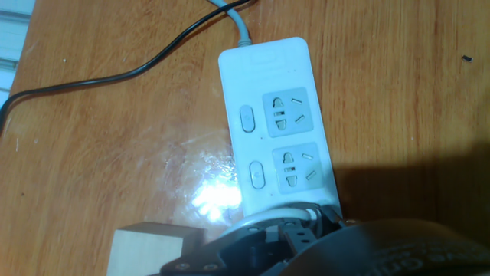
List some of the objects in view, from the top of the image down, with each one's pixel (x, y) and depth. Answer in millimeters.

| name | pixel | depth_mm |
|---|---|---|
| white power strip | [280, 149] | 253 |
| wooden block | [142, 248] | 234 |

